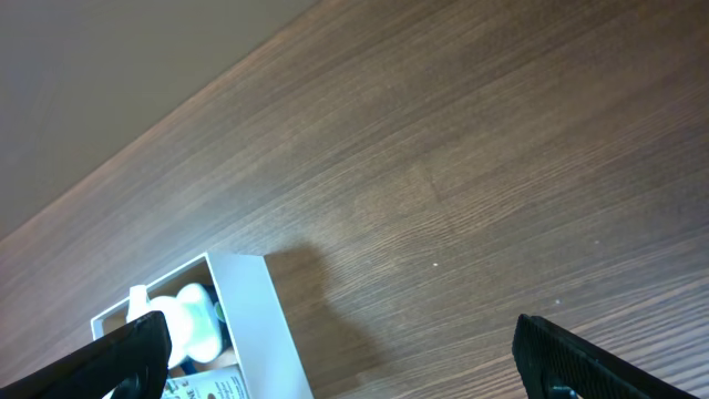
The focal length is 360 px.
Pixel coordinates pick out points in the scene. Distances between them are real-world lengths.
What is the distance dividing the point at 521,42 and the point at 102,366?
45.7cm

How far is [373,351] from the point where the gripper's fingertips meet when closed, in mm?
329

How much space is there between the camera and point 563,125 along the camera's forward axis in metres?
0.368

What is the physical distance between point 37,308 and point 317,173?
0.561 metres

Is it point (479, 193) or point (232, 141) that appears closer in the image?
point (479, 193)

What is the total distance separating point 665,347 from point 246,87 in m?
0.563

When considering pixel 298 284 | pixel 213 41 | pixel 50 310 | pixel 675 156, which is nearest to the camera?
pixel 675 156

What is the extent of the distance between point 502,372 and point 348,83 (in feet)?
1.228

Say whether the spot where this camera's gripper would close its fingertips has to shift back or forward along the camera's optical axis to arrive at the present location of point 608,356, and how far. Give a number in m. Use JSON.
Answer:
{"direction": "back", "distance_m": 0.027}

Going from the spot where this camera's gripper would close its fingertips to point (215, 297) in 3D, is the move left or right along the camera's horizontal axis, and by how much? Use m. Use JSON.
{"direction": "left", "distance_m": 0.146}

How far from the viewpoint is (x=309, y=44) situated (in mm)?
504

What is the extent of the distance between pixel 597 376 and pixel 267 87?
0.519 m

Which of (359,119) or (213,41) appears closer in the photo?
(359,119)

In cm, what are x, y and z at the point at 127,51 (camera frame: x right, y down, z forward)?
(-28.7, -18.8, 45.7)

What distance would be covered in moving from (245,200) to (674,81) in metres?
0.493

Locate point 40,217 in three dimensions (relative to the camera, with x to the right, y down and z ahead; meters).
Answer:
(-0.571, 0.036, 0.654)

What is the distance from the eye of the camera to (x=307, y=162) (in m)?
0.469

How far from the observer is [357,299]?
0.412m

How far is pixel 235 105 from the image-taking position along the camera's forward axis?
533 millimetres

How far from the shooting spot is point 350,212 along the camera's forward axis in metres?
0.435

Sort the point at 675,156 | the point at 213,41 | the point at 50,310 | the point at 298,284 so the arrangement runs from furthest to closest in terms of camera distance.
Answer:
1. the point at 50,310
2. the point at 213,41
3. the point at 298,284
4. the point at 675,156

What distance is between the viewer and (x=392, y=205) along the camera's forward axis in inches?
16.44

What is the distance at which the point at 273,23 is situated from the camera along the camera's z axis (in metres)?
0.513

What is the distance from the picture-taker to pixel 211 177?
0.524 metres

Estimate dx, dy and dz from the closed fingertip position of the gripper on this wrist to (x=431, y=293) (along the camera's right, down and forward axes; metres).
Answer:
(0.086, 0.067, 0.290)

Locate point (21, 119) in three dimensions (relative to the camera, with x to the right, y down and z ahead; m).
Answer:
(-0.443, -0.106, 0.479)
